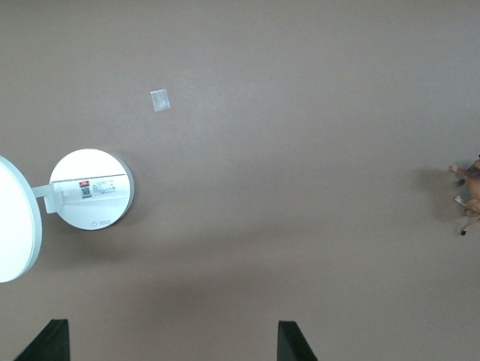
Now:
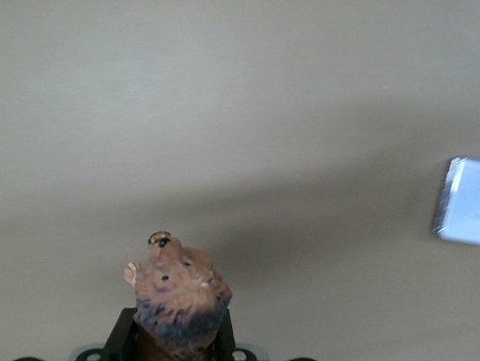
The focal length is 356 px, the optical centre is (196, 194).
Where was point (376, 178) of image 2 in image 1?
[460, 164]
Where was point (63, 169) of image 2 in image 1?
[251, 147]
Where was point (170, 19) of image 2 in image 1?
[330, 53]
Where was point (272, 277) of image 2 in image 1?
[386, 230]
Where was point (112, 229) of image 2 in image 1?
[280, 190]
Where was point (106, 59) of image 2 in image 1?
[287, 76]
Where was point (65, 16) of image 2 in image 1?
[263, 48]
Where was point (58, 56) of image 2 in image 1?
[256, 72]
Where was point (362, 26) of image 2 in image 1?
[454, 63]
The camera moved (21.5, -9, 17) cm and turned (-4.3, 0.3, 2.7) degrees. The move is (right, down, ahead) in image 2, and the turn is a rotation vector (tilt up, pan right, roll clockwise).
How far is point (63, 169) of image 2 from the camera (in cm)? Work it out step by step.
Match in image 1: (251, 147)
Lens distortion: small
Without the rotation = (251, 147) rotated by (4.3, -0.3, -2.7) degrees = (247, 117)
Disparity in x = 247 − 63 = 184 px
Pixels from centre = 247 − 196 = 51 px
Depth = (focal length × move right − pixels from centre × move ahead) / disparity = (356 × 21.5 − 51 × 17) / 184 = (7654 − 867) / 184 = 6787 / 184 = 36.9 cm
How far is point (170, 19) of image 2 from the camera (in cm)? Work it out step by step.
Match in image 1: (330, 53)
Lens distortion: small
Without the rotation = (330, 53) rotated by (4.3, -0.3, -2.7) degrees = (325, 15)
Disparity in x = 325 − 170 = 155 px
Pixels from centre = 325 − 196 = 129 px
Depth = (focal length × move right − pixels from centre × move ahead) / disparity = (356 × 21.5 − 129 × 17) / 155 = (7654 − 2193) / 155 = 5461 / 155 = 35.2 cm
